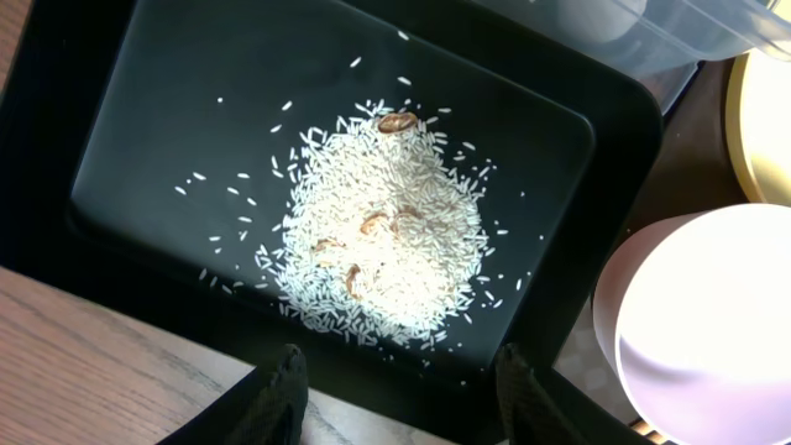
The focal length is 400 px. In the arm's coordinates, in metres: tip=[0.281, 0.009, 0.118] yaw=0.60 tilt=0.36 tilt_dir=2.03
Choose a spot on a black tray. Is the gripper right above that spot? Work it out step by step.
Black tray: pixel (556, 116)
Where the gripper would land: (384, 263)
Error right in the image ≈ 0.092 m
Error up in the image ≈ 0.079 m
Image right, in the arm's axes = (cos(yaw), sin(yaw)) = (cos(0.60), sin(0.60)) = (0.825, 0.565)
Image up, in the arm's axes = (-sin(yaw), cos(yaw)) = (-0.565, 0.825)
Move = error right * image right + error up * image up = 0.092 * (0.825, 0.565) + 0.079 * (-0.565, 0.825) = (0.031, 0.117) m
Target = tip + move = (0.281, 0.009) + (0.031, 0.117) = (0.312, 0.126) m
Length of the move = sqrt(0.031^2 + 0.117^2) = 0.121 m
Lined up (within 0.02 m)? 0.121 >= 0.02, so no
